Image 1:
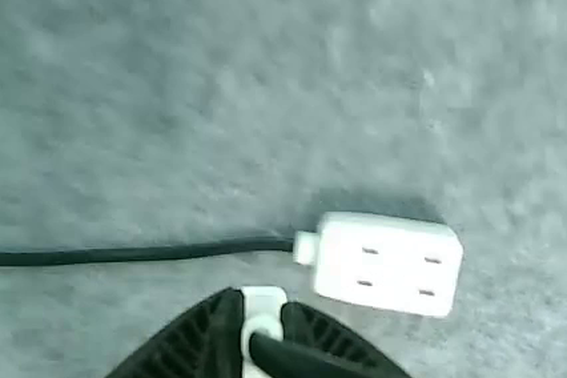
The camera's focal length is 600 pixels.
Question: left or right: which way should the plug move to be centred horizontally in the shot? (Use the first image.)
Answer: Left

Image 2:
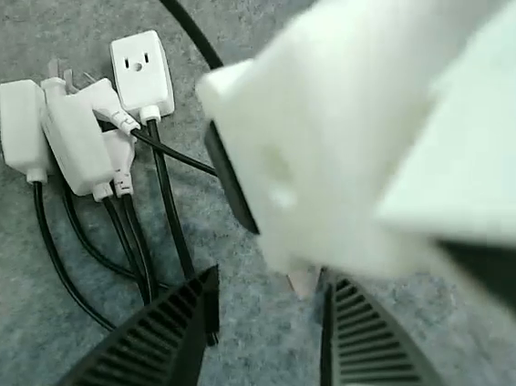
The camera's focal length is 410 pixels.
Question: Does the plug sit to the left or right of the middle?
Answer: Left

